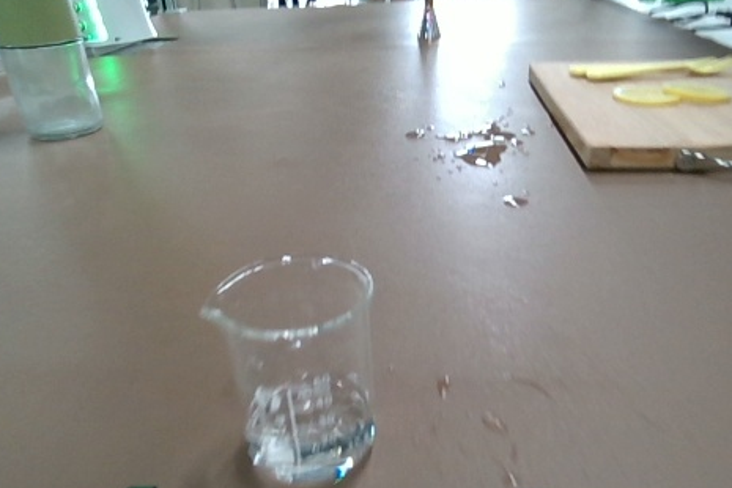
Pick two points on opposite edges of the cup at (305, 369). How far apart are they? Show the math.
Physical span ≈ 5.2 cm
Edge pixels: (232, 370), (371, 369)
Apparent span = √((371 − 232)² + (370 − 369)²) = 139 px
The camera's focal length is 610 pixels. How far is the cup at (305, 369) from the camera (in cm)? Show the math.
Depth = focal length × physical span / apparent span = 610 × 5.2 / 139 = 22.8 cm
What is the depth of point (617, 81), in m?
0.61
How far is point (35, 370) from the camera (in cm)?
25.1
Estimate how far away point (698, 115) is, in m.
0.48
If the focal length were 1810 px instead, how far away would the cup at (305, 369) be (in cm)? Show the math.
Depth = focal length × physical span / apparent span = 1810 × 5.2 / 139 = 67.7 cm
